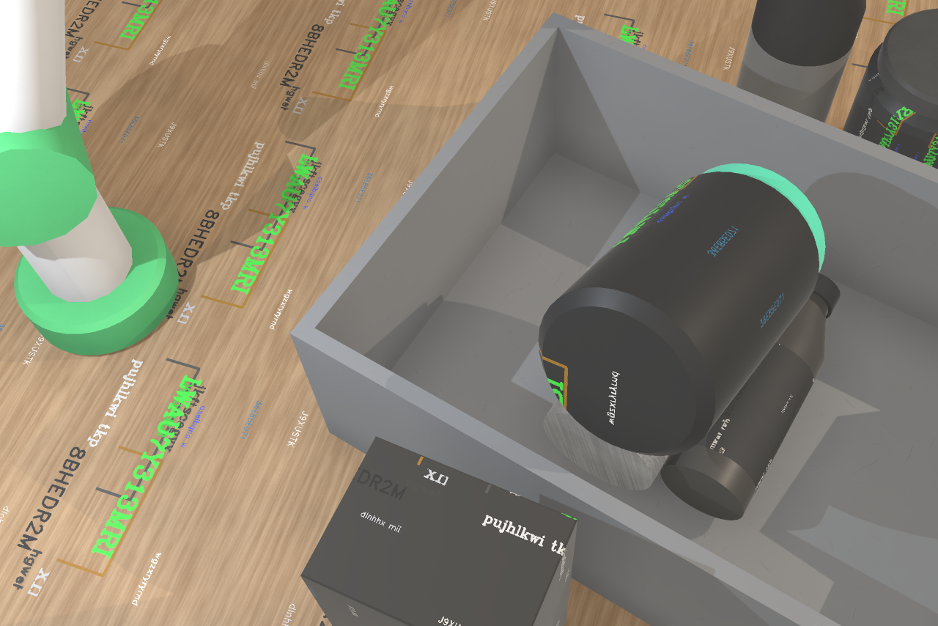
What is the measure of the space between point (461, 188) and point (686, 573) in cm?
25.6

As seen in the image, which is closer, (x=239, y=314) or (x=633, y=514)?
(x=633, y=514)

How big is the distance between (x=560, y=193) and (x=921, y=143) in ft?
0.74

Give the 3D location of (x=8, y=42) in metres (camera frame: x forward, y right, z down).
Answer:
(0.473, -0.209, -0.123)

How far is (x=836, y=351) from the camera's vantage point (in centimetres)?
63.2

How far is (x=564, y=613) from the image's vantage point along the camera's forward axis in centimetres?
53.4

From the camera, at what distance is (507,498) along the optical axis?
16.89 inches

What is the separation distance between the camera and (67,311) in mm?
637

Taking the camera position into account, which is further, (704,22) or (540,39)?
(704,22)

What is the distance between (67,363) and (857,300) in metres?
0.50

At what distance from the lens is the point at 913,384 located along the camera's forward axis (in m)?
0.62

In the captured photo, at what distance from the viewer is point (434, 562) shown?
41.7cm

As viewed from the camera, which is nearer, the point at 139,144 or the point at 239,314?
the point at 239,314

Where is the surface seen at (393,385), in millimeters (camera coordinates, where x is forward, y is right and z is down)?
(504, -36, 35)

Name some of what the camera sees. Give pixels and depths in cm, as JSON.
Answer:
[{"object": "bottle", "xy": [755, 418], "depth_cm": 56.0}]

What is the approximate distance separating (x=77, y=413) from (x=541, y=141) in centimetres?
34.0

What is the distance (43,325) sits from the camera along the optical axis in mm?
636

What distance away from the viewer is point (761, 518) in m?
0.58
